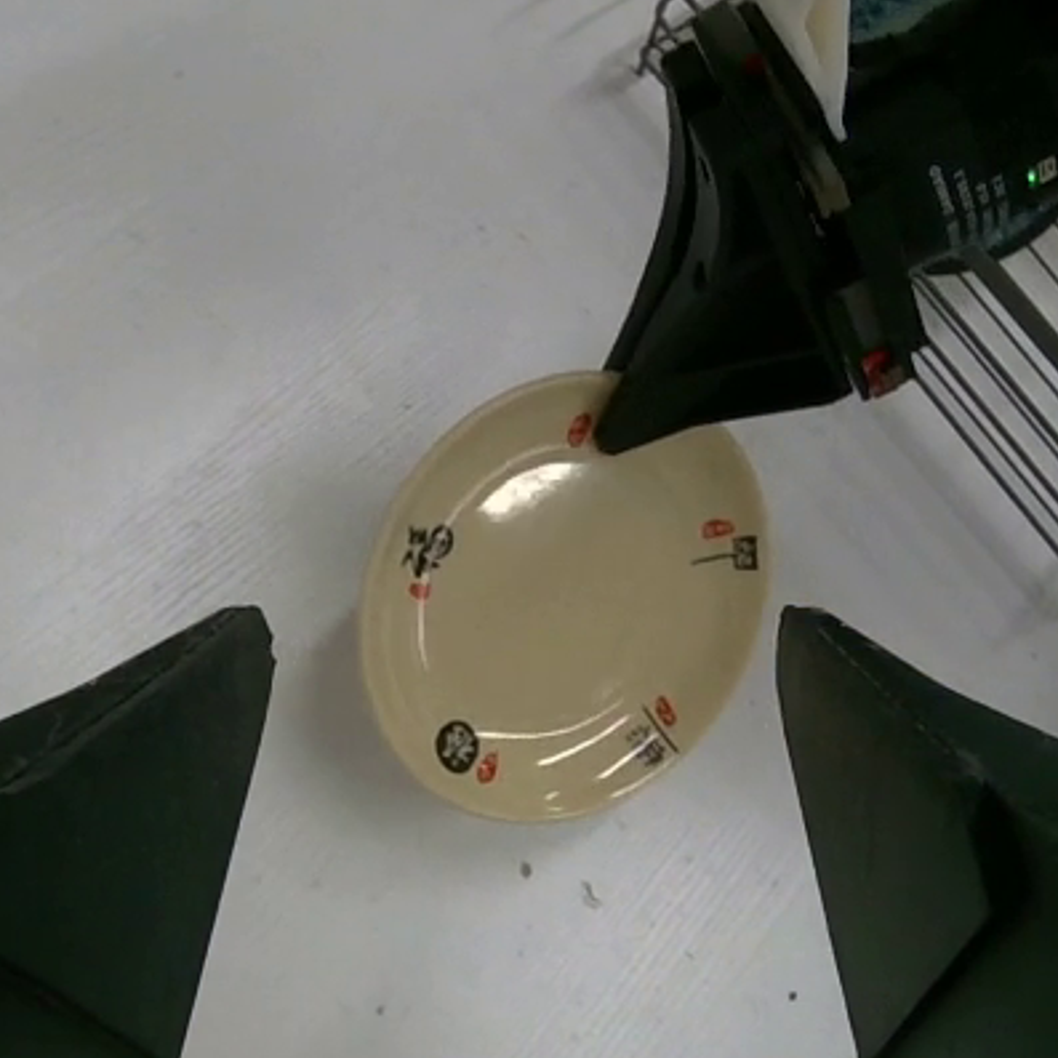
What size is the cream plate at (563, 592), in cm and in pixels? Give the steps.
True size ≈ 12.6 cm
Edges: (467, 806), (631, 453)
Size in pixels = √((631 − 467)² + (806 − 453)²) = 389 px
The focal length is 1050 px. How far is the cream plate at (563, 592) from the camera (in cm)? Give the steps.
Depth = focal length × true size ÷ size in pixels = 1050 × 12.6 ÷ 389 = 34.0 cm
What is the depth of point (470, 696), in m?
0.34
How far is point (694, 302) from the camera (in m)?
0.29
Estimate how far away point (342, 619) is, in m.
0.39
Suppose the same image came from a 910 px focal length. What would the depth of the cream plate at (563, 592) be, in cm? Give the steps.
Depth = focal length × true size ÷ size in pixels = 910 × 12.6 ÷ 389 = 29.5 cm
